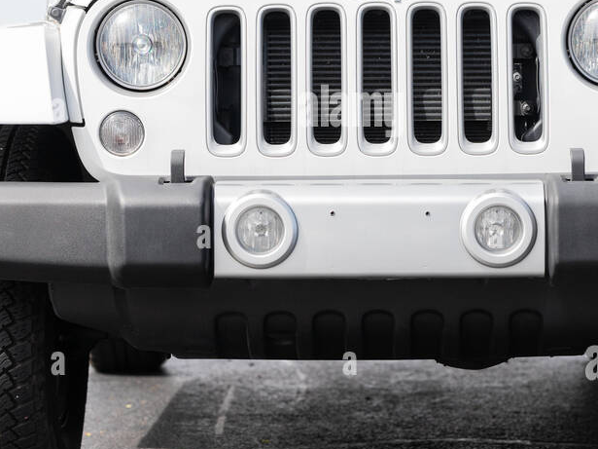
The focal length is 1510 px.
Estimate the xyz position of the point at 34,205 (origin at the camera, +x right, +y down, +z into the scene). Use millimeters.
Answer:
(-654, -46, 3751)

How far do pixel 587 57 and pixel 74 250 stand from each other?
138cm

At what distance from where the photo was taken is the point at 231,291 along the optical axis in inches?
149

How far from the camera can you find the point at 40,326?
4.18 m

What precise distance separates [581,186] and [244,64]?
0.90 metres

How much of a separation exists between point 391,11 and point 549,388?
3194 mm

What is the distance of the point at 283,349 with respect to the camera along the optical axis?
3.98 meters

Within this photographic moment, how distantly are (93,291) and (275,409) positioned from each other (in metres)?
2.30

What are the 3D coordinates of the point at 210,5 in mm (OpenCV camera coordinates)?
(-226, -559, 3833)

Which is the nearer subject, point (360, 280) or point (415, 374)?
point (360, 280)

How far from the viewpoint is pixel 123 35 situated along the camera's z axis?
12.7ft

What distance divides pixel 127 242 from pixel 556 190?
3.41 ft

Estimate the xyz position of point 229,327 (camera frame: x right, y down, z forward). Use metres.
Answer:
(-0.18, 0.26, 3.90)

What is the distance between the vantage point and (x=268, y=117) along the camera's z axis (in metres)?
3.88

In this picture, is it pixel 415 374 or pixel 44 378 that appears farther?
pixel 415 374

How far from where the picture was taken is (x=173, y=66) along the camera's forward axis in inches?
152

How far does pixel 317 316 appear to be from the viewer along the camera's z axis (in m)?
3.83

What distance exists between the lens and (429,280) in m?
3.71

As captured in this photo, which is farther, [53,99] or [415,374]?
[415,374]

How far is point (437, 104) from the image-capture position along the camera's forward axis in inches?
152

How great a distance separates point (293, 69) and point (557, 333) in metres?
0.95
